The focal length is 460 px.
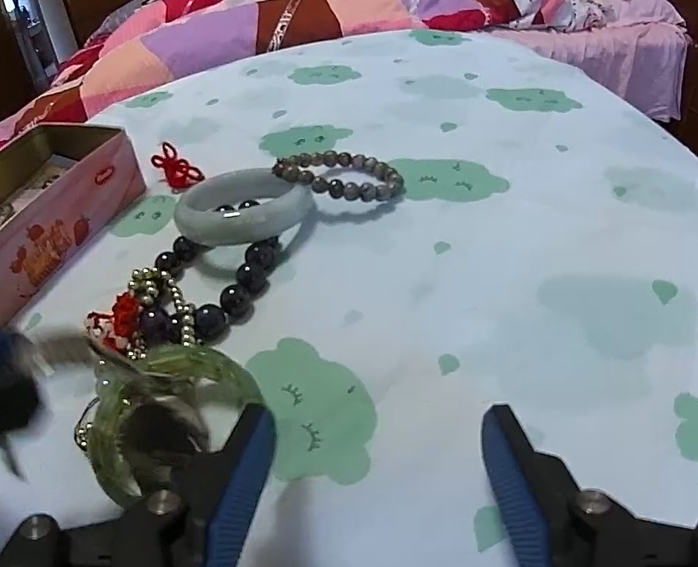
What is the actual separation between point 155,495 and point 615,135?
0.983 ft

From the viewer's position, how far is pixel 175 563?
0.207 feet

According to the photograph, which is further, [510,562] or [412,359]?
[412,359]

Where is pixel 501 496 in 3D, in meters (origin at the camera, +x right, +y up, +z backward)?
(0.036, -0.051, -0.096)

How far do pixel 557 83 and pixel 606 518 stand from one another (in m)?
0.334

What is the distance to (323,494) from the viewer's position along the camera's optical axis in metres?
0.127

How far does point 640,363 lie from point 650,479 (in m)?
0.045

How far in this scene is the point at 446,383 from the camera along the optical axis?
0.496ft

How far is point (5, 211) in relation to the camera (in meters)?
0.300

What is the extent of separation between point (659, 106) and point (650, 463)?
1355 millimetres

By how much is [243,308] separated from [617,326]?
15.0 cm

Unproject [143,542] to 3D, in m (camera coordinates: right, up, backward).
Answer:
(-0.036, -0.044, -0.063)

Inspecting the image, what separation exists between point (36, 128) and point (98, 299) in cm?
22.8

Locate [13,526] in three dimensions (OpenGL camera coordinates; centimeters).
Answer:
(-13.5, -9.3, -12.4)

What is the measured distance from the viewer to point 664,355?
0.441 ft

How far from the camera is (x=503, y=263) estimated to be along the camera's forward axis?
0.612 ft

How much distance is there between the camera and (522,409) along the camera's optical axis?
0.449 feet

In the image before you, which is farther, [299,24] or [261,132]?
[299,24]

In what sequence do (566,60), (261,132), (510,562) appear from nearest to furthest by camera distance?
(510,562) → (261,132) → (566,60)

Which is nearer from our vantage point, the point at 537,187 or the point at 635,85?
the point at 537,187

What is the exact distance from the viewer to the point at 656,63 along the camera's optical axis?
94.4 cm

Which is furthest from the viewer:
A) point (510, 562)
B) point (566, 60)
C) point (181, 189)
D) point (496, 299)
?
point (566, 60)

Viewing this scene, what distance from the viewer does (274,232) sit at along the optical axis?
0.209 meters
